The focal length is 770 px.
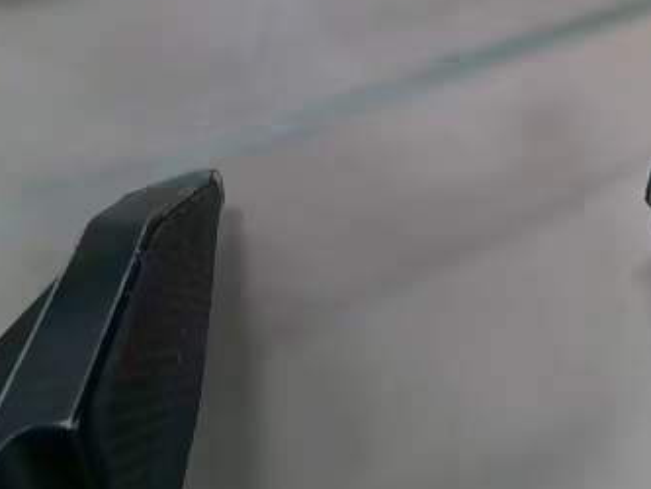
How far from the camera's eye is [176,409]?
0.264 ft

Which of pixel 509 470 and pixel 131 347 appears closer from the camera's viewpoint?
pixel 131 347

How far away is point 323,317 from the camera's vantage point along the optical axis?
10.7 cm

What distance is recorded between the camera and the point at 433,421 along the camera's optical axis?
103 mm

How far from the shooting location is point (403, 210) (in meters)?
0.116

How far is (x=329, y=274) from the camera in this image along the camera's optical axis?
0.359 ft

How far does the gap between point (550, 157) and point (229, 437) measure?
0.067 m

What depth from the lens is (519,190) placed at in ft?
0.394

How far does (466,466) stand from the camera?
101 millimetres

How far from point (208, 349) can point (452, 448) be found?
0.110 feet

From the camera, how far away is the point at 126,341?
2.65 inches

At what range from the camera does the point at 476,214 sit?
117 millimetres

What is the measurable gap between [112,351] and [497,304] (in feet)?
0.205

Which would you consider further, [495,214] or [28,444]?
[495,214]

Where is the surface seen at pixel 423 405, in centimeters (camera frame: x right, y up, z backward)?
(1.3, -2.1, -10.4)

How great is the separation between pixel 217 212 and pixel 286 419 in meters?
0.028

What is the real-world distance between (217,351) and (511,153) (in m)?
0.056

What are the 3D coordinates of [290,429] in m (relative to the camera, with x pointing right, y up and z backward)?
(-0.004, -0.023, -0.099)

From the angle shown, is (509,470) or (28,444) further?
(509,470)

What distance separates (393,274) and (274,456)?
30 mm

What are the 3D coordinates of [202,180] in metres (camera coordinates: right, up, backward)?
(-0.016, 0.008, -0.100)
